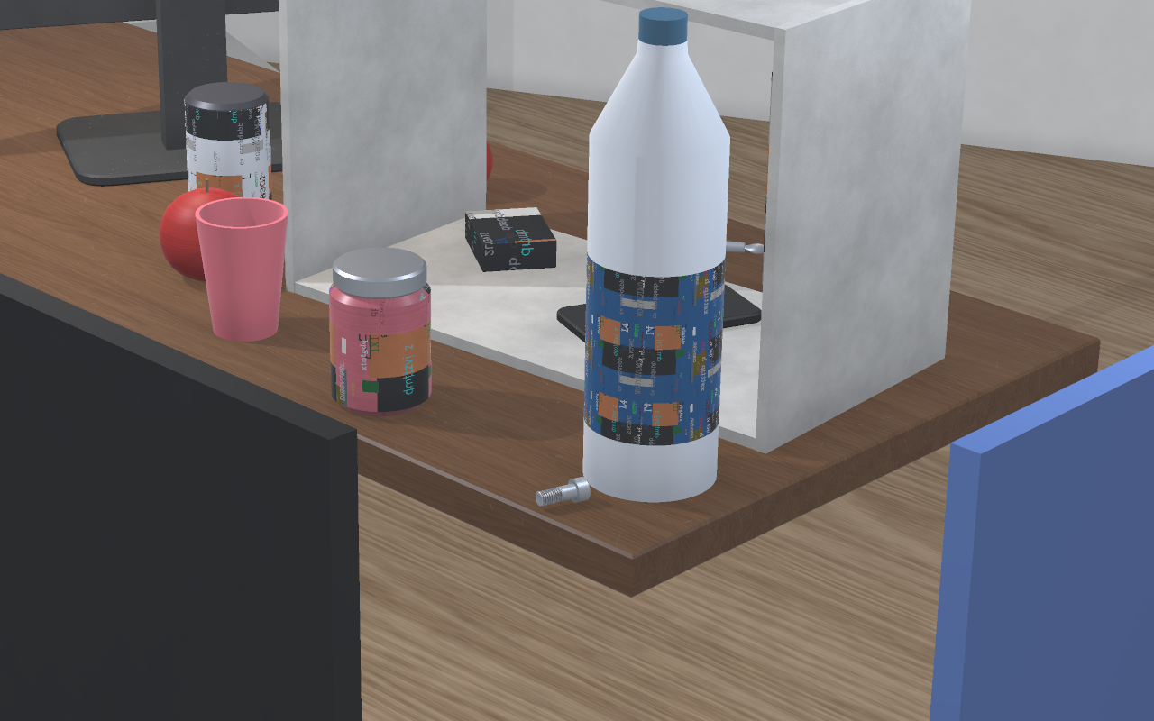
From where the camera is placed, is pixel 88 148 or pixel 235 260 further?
pixel 88 148

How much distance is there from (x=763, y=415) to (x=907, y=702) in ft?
3.557

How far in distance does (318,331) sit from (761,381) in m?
0.374

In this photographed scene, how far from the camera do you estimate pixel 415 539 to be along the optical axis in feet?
10.402

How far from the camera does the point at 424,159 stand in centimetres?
217.2

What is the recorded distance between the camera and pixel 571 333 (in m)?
2.004

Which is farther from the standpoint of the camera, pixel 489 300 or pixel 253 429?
pixel 489 300

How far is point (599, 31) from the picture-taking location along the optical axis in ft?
15.395

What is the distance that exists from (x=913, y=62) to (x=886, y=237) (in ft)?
0.400

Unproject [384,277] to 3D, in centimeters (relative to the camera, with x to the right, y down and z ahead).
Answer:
(-12.9, -5.6, 184.5)

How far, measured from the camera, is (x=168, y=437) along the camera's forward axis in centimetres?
155.8

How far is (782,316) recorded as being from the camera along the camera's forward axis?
5.933 ft

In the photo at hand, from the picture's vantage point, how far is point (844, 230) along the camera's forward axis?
1841 millimetres

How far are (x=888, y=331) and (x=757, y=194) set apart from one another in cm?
239.5

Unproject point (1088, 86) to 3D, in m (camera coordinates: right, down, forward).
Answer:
(0.828, -0.443, 4.449)

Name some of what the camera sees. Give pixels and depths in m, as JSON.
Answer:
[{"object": "can", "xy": [229, 139], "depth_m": 2.134}, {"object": "box", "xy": [510, 239], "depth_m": 2.118}]

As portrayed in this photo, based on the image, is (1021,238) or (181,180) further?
(1021,238)

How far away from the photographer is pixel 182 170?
232.7 cm
